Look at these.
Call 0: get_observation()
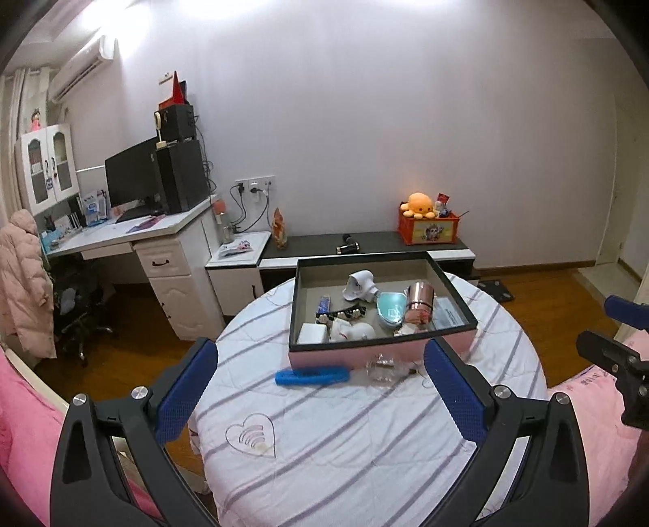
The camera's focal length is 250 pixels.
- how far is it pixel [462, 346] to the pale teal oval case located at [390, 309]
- 133 mm
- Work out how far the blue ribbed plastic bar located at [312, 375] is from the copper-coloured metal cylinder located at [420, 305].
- 184 mm
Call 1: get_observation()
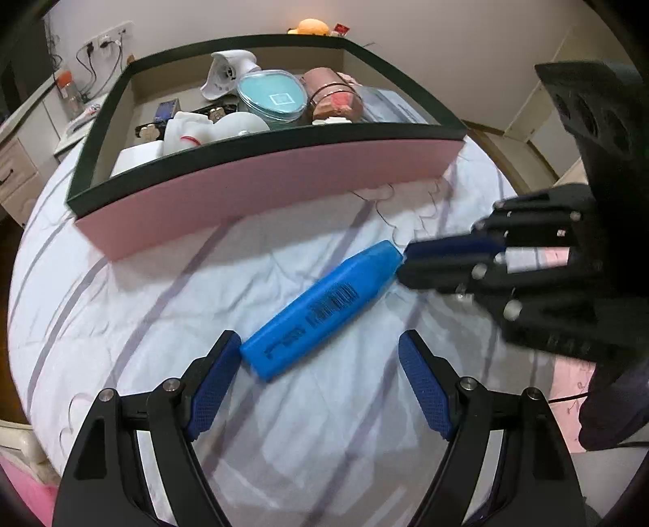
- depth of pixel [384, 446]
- 101 mm
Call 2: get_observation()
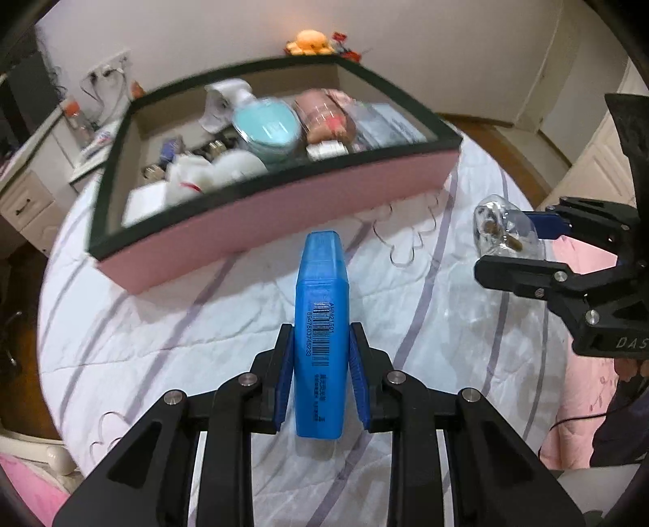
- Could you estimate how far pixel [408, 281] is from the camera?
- 157 mm
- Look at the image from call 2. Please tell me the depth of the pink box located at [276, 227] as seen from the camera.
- 152 mm
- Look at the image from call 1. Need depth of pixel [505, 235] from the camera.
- 111 mm
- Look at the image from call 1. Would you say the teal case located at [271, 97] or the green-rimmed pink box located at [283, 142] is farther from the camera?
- The teal case
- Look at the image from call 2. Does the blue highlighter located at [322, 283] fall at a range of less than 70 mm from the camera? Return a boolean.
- False
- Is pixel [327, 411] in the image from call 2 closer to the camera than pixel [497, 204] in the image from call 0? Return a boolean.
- True
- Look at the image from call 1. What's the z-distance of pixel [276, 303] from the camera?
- 127 mm
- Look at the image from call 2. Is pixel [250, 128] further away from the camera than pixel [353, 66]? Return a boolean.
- False
